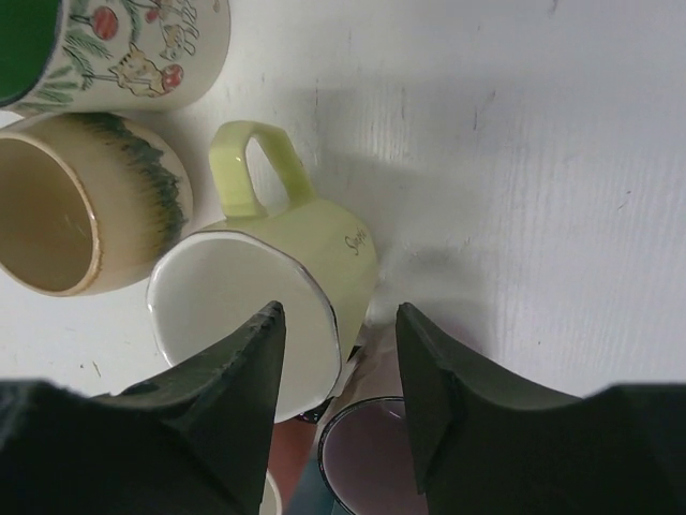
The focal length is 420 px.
Prompt: closer to camera: the spot at pixel (357, 299) or the spot at pixel (445, 166)?
Response: spot at pixel (357, 299)

Prompt: The spot at pixel (149, 293) — depth? [mm]
Response: 168

Prompt: Looking at this photo, would you say the spot at pixel (517, 159) is nearer to the camera than the spot at pixel (322, 384)?
Response: No.

Prompt: Camera-to-spot at pixel (541, 100) range? [mm]
Response: 206

Prompt: What's the distance to the spot at pixel (388, 207) from the camera position? [mm]
Response: 245

Prompt: How much is the distance from the spot at pixel (445, 166) to the spot at pixel (149, 293)? [mm]
Response: 161

Prompt: Using depth, how far is the spot at pixel (322, 384) from the spot at pixel (388, 207)? [mm]
Response: 120

